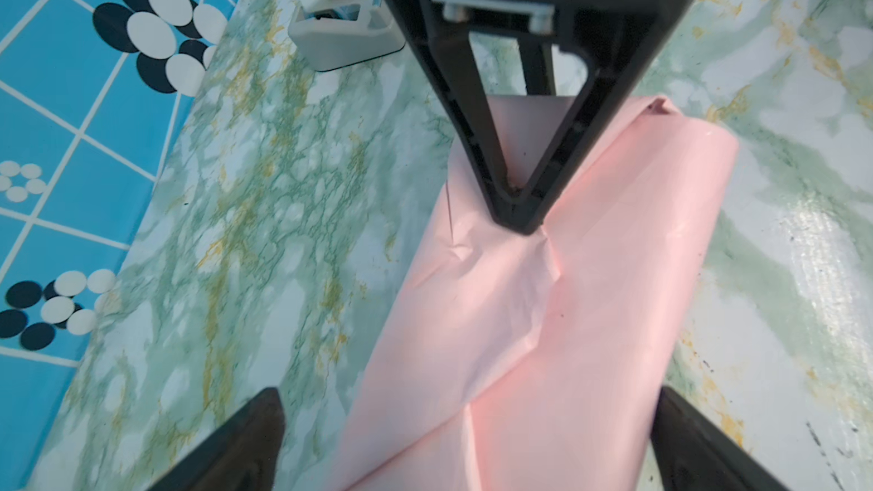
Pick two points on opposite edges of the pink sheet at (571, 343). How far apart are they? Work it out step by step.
Actual size ≈ 8.3 cm
Opposite edges: (399, 292), (664, 372)
Size in pixels = √((664 − 399)² + (372 − 292)²) = 277 px
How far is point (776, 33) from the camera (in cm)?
25.3
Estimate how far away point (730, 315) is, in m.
0.201
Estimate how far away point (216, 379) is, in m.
0.307
